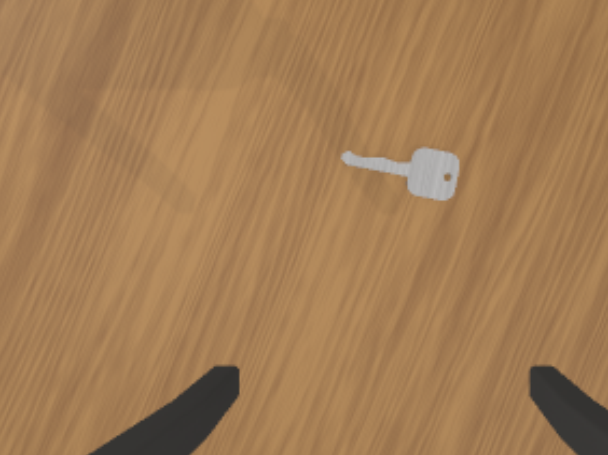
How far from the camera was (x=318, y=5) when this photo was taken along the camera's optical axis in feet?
0.708

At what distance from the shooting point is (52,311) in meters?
0.250

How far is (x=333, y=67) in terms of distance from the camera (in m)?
0.217

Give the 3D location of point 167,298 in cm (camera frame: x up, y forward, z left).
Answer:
(-3.4, 24.0, 6.3)

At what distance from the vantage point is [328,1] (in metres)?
0.215

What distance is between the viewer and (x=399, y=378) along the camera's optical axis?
22.1cm

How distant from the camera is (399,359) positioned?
22.0 centimetres

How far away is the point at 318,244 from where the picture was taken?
224 mm

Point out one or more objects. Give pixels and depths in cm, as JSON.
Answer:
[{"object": "key", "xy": [417, 171], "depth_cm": 20.9}]

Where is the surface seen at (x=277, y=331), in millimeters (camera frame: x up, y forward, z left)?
(-50, 230, 10)

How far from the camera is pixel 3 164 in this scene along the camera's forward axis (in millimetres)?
250
